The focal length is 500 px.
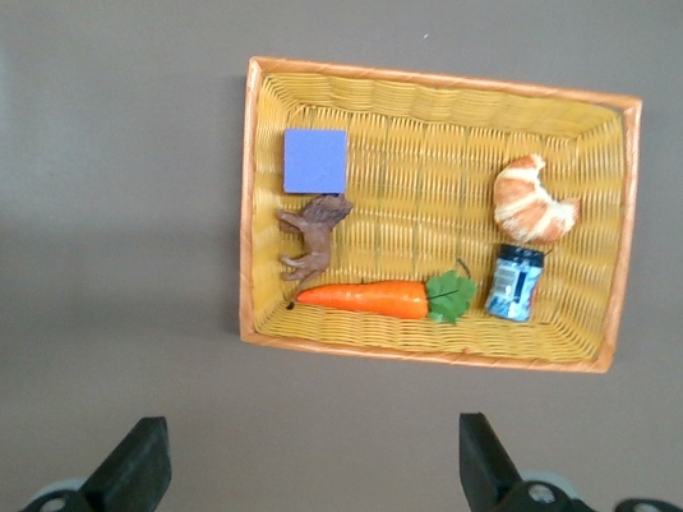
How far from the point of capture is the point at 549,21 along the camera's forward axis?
525 mm

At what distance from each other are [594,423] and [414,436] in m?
0.218

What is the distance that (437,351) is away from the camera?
51.8 centimetres

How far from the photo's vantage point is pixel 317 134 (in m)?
0.475

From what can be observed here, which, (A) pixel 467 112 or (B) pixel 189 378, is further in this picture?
(B) pixel 189 378

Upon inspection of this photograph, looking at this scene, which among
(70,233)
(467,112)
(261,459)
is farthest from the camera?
(261,459)

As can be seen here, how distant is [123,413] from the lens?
576mm

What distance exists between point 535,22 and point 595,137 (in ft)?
0.464

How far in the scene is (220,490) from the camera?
59.0 cm

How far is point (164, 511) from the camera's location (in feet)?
1.935

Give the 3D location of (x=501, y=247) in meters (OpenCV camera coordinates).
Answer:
(0.176, -0.010, 0.540)

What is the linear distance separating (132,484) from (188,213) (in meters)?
0.450

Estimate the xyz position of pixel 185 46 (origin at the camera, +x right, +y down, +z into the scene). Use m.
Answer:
(-0.167, -0.225, 0.523)

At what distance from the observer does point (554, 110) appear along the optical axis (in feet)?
1.630

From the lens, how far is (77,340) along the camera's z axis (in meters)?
0.564

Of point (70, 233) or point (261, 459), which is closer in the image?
point (70, 233)

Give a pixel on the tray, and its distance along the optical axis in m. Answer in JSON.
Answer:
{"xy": [247, 189], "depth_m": 0.480}

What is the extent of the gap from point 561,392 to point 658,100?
0.353 meters
